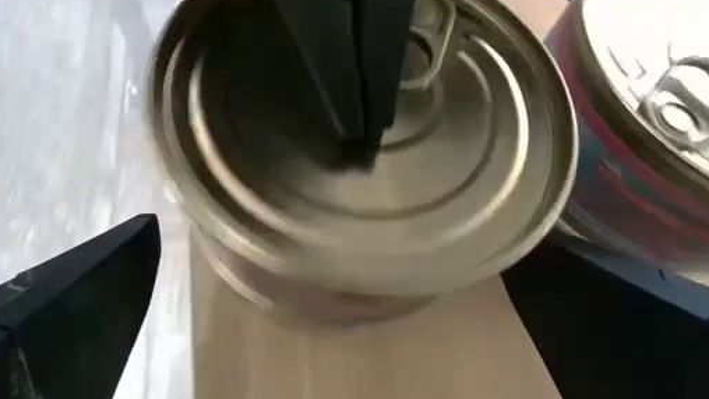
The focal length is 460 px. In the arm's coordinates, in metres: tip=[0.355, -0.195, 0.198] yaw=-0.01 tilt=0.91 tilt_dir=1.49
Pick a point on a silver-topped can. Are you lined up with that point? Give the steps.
Silver-topped can: at (673, 122)
Where the gripper would land if lowered vertically: (340, 240)
Gap right in the picture ≈ 0.072 m
Gap up in the picture ≈ 0.020 m
Picture right, in the arm's axes = (cos(yaw), sin(yaw)) = (cos(-0.01), sin(-0.01)) = (1.000, -0.010)
Picture up, in the arm's axes = (-sin(yaw), cos(yaw)) = (0.010, 1.000)
Move = gap right * picture right + gap up * picture up = 0.072 * (1.000, -0.010) + 0.020 * (0.010, 1.000) = (0.072, 0.019) m
New position = tip + move = (0.355, -0.195) + (0.072, 0.019) = (0.427, -0.176) m
Distance to move = sqrt(0.072^2 + 0.019^2) = 0.074 m
Lined up (within 0.02 m)? 0.074 >= 0.02, so no
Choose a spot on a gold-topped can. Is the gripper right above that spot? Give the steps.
Gold-topped can: at (409, 212)
Where the gripper would land if lowered vertically: (340, 240)
Gap right in the picture ≈ 0.007 m
Gap up in the picture ≈ -0.006 m, after correcting for the viewing angle (in raw pixels, the point is above the landing spot)
Picture right, in the arm's axes = (cos(yaw), sin(yaw)) = (cos(-0.01), sin(-0.01)) = (1.000, -0.010)
Picture up, in the arm's axes = (-sin(yaw), cos(yaw)) = (0.010, 1.000)
Move = gap right * picture right + gap up * picture up = 0.007 * (1.000, -0.010) + (-0.006) * (0.010, 1.000) = (0.007, -0.006) m
New position = tip + move = (0.355, -0.195) + (0.007, -0.006) = (0.362, -0.201) m
Distance to move = sqrt(0.007^2 + (-0.006)^2) = 0.009 m
Lined up (within 0.02 m)? 0.009 < 0.02, so yes
